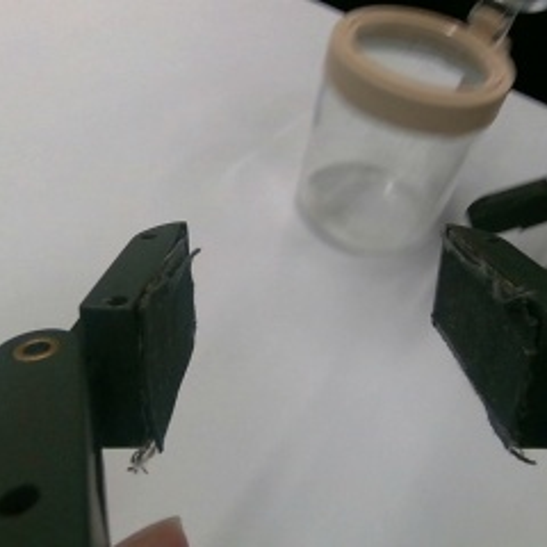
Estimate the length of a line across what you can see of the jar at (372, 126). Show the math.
Actual size ≈ 6.8 cm
Opposite edges: (316, 114), (467, 148)
Size in pixels = √((467 - 316)² + (148 - 114)²) = 155 px
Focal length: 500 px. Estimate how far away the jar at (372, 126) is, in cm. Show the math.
Distance = focal length × actual size / size in pixels = 500 × 6.8 / 155 = 21.9 cm
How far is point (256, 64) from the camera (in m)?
0.37
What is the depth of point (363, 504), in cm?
17.8
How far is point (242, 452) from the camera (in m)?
0.18
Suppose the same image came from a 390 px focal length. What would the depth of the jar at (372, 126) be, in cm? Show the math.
Distance = focal length × actual size / size in pixels = 390 × 6.8 / 155 = 17.1 cm
